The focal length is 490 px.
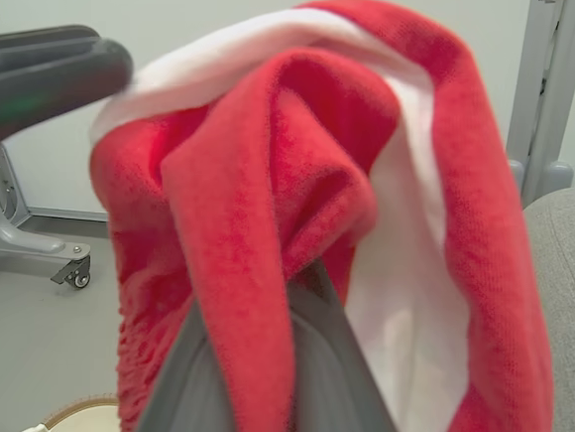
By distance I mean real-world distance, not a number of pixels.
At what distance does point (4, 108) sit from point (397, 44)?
78 mm

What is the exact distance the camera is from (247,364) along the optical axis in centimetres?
7.0

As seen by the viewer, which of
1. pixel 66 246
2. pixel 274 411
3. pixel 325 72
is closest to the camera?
pixel 274 411

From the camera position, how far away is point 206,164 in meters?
0.080

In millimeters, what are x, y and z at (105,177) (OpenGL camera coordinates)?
(-38, 8, -100)

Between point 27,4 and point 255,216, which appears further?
point 27,4

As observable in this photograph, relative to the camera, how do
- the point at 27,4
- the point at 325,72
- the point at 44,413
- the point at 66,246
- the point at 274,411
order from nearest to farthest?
1. the point at 274,411
2. the point at 325,72
3. the point at 44,413
4. the point at 27,4
5. the point at 66,246

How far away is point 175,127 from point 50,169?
975 mm

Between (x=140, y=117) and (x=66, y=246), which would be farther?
(x=66, y=246)

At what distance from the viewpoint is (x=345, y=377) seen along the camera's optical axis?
67 millimetres

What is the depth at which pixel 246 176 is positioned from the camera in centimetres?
7.7

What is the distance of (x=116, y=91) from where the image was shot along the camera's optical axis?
0.101m

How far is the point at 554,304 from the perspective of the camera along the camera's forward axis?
0.382 m

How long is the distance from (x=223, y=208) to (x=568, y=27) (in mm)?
726

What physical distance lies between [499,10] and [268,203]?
0.698 m

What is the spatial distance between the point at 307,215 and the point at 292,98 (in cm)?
2.2

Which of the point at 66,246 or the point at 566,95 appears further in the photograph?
the point at 66,246

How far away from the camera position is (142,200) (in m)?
0.097

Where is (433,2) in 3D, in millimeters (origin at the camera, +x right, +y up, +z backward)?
(199, 291, -666)

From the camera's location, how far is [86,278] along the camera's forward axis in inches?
35.85

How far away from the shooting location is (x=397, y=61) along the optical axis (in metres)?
0.101

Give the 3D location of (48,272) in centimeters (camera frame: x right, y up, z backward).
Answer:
(-47.3, -11.3, -93.5)
